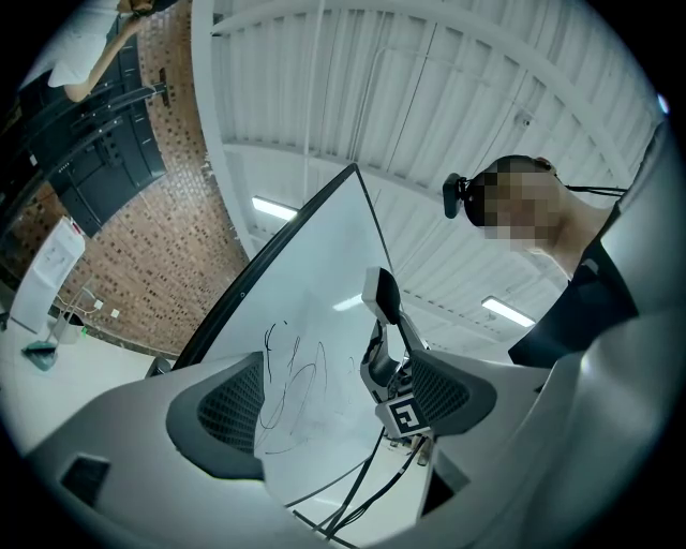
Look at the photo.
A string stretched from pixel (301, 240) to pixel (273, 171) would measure 218 cm.
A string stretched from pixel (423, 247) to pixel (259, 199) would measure 217 cm.
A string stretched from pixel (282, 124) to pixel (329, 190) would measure 185 cm.
